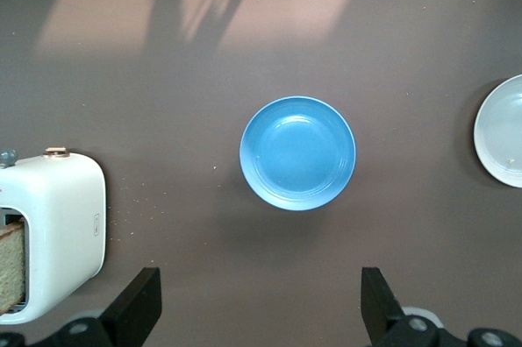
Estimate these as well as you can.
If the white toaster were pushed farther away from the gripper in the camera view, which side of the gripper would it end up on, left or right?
left

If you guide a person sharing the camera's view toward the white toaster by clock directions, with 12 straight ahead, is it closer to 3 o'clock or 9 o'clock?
9 o'clock

